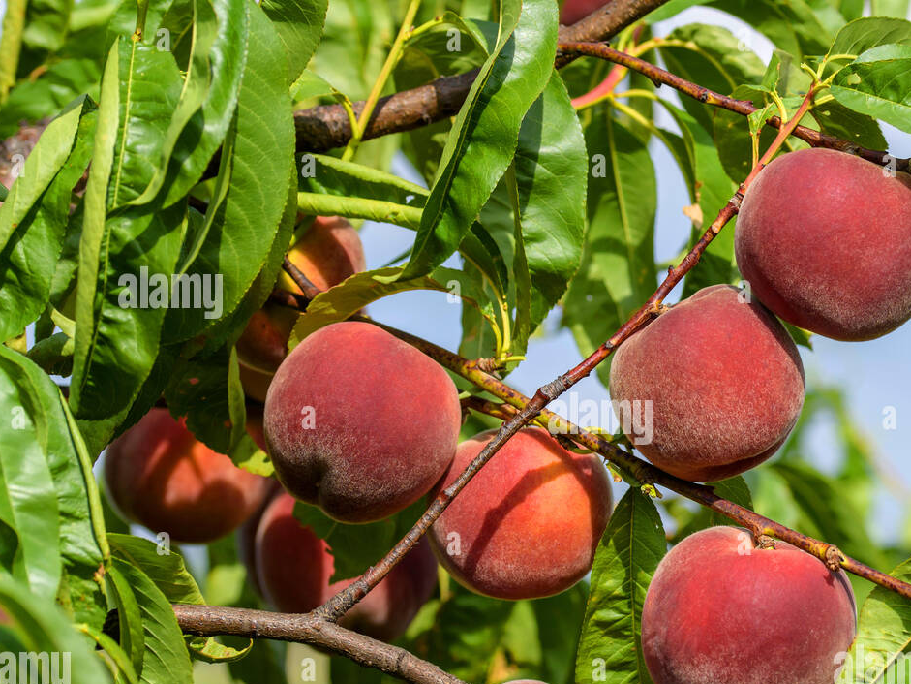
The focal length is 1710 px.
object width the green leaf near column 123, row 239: 30 mm
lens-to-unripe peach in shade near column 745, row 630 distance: 581 mm
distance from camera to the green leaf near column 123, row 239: 513 mm
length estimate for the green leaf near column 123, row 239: 125 mm
